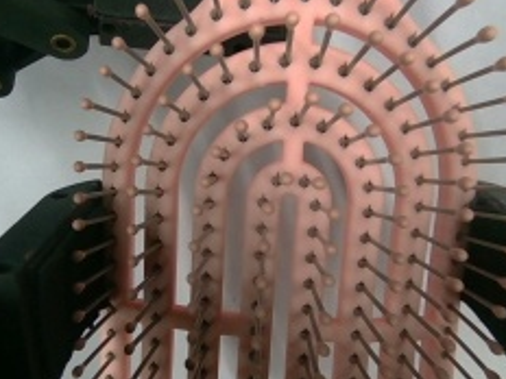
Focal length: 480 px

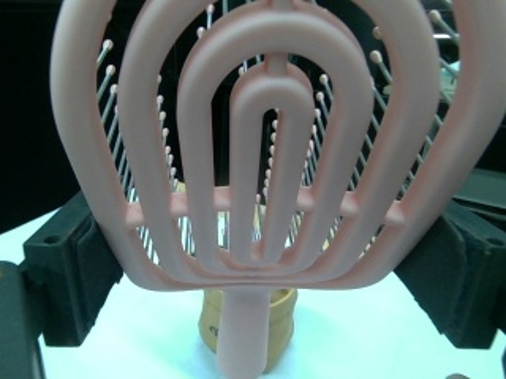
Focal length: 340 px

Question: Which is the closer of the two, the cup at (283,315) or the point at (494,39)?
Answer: The point at (494,39) is in front.

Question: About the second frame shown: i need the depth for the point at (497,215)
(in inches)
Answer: Around 69.4 inches.

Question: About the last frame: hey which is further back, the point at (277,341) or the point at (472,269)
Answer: The point at (277,341) is deeper.

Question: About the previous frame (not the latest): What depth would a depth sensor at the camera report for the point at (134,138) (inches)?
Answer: Estimated at 3.2 inches.

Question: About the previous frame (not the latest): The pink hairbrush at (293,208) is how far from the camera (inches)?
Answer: The depth is 3.1 inches.

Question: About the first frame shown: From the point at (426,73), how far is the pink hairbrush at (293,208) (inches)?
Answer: It comes to 1.2 inches.

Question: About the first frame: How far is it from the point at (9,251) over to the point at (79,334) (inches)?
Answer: Somewhere around 0.8 inches.

